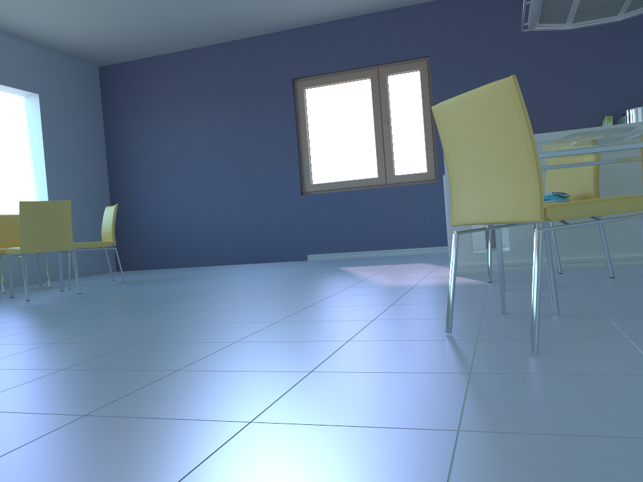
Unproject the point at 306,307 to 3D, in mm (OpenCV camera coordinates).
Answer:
(-67, 302, 2538)

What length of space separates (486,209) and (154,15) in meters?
4.78

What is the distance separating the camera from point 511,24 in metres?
5.30

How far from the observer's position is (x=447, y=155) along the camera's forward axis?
169 cm

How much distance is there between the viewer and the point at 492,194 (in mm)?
1524

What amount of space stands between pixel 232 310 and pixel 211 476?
70.3 inches

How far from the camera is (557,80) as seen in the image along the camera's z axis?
5192 millimetres

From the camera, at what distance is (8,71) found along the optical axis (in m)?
5.51

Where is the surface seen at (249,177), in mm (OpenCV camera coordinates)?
(-803, -712, 6220)

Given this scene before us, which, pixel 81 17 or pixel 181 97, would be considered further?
pixel 181 97

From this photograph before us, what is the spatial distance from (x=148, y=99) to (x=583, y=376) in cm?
630

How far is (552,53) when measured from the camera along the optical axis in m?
5.20

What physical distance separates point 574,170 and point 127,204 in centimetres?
534

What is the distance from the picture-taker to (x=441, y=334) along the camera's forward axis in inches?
68.0

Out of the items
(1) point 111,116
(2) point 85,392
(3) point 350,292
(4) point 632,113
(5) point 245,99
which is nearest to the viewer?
(2) point 85,392

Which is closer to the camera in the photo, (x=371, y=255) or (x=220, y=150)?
(x=371, y=255)

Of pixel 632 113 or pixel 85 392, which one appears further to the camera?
pixel 632 113

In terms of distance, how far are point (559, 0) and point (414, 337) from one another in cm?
259

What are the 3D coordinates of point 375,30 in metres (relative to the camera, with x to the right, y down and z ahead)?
(0.56, -2.16, 5.70)

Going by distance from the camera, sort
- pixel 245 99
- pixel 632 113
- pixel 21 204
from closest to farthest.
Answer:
pixel 632 113
pixel 21 204
pixel 245 99

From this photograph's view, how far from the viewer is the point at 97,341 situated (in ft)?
6.78

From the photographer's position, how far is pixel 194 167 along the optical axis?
643 centimetres

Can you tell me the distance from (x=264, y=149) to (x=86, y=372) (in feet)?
15.7
